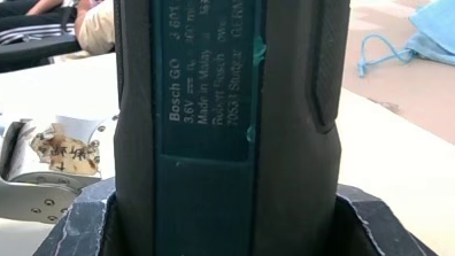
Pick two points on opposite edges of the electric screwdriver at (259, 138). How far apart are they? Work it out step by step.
Actual size ≈ 3.3 cm
Endpoints: (116, 138), (338, 138)
Size in the image = 338 − 116 = 222 px
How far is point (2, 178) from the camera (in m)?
0.24
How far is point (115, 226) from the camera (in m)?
0.07
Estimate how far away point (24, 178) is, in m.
0.24
